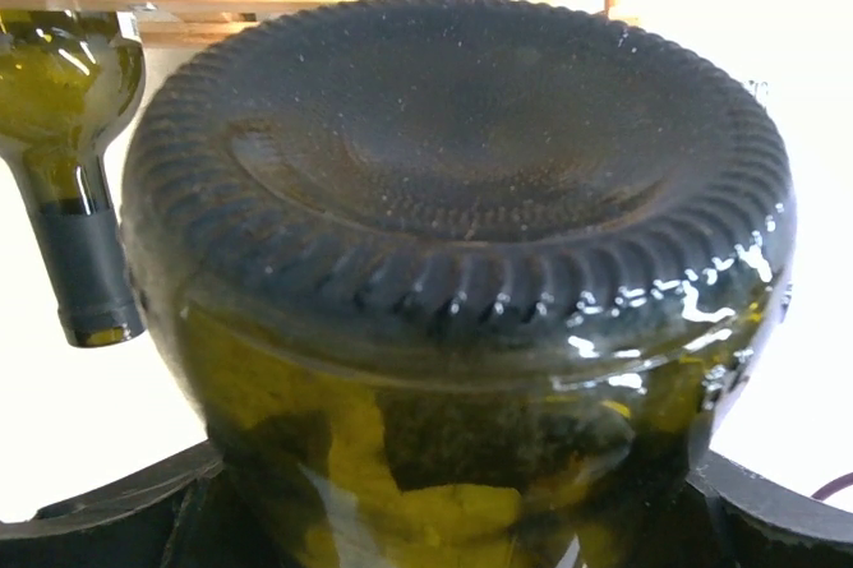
The forward offset of the bottle seen at (44, 69) from the gripper's fingertips along the approach axis is 10.3 cm.
The left/right displacement of the bottle seen at (44, 69) relative to the tool tip is 14.5 cm left.
